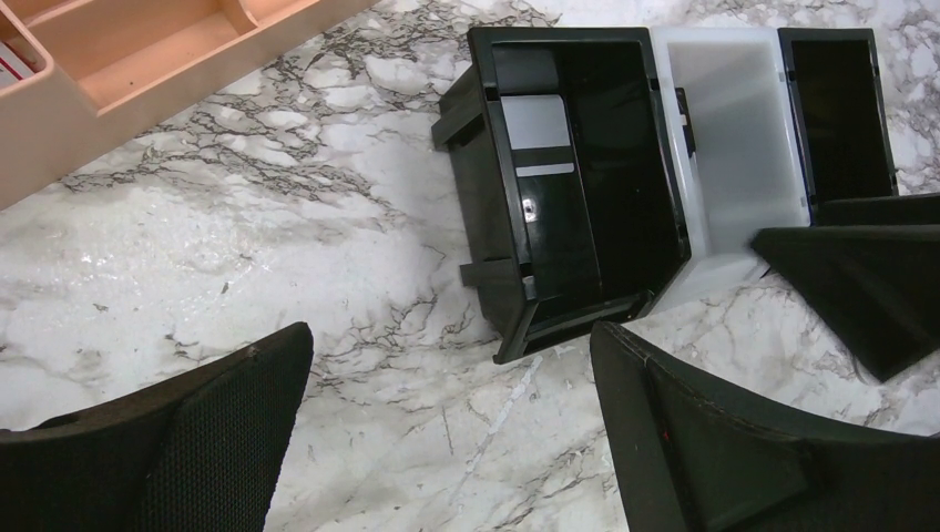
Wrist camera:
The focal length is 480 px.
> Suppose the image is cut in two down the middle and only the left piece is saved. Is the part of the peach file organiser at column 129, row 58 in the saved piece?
yes
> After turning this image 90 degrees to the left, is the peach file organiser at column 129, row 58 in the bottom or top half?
bottom
